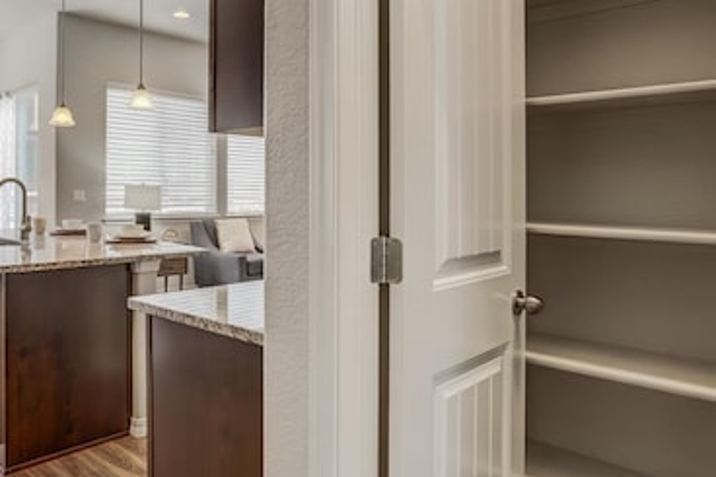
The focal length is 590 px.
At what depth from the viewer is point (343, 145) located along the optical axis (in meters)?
1.10

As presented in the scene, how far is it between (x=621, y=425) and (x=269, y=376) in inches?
44.4

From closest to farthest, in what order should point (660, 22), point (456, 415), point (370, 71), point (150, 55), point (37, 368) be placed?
point (370, 71) → point (456, 415) → point (660, 22) → point (37, 368) → point (150, 55)

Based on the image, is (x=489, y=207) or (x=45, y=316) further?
(x=45, y=316)

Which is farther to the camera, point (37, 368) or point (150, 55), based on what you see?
point (150, 55)

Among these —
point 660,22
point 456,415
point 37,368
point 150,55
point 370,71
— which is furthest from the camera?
point 150,55

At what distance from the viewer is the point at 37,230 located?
3.49 meters

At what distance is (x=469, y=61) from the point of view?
138 cm

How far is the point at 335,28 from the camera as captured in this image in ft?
3.53

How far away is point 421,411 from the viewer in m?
1.25

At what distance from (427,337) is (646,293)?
85 cm

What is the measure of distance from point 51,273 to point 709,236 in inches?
95.5

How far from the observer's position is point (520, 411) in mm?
1707

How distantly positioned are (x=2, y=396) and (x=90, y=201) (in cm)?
369

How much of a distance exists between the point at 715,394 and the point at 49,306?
242 centimetres

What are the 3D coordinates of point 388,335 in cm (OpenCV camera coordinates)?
(5, 19, 122)

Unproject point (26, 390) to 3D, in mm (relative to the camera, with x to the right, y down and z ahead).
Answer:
(-1455, 665, 2480)

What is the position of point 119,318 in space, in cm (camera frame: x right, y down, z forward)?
(-118, 39, 283)

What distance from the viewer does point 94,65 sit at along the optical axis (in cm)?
570

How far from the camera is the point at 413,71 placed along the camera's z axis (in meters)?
1.18

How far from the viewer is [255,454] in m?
1.39

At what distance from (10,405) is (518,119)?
2329 millimetres

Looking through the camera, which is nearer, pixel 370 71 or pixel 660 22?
pixel 370 71
